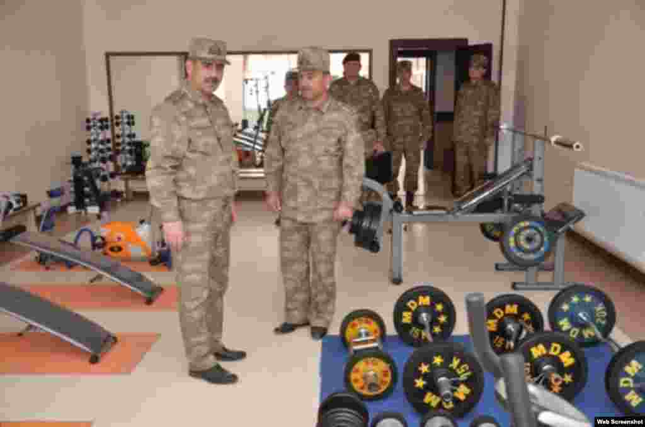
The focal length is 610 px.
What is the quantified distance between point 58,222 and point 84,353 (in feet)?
13.7

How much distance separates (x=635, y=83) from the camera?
16.3 ft

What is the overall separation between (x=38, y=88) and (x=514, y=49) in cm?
620

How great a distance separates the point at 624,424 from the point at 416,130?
5.31 m

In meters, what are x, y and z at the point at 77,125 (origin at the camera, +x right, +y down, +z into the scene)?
(-3.39, -1.22, 8.48)

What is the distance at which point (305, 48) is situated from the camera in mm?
3650

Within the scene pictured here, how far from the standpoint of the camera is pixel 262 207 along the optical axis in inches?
331

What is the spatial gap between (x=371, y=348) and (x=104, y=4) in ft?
24.1

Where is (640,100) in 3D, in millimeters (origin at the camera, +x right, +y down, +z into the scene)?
(2531, -901, 4867)

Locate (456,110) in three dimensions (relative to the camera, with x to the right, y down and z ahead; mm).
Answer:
(1711, -1306, 7793)

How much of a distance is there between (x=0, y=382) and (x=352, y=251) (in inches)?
137

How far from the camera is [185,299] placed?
3268 millimetres

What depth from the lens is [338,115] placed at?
3.80 m

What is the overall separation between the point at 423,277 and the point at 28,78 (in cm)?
519

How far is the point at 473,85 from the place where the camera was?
24.8 feet

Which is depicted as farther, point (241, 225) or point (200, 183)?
point (241, 225)

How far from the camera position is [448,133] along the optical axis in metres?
12.1

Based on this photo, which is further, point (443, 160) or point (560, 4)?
point (443, 160)

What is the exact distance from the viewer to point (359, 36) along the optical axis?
8.51 meters

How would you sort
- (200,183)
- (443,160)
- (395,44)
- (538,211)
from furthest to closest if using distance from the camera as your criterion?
(443,160), (395,44), (538,211), (200,183)

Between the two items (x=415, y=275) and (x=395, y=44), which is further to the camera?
(x=395, y=44)

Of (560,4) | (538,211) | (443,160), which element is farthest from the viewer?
(443,160)

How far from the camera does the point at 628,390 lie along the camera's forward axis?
2.79 m
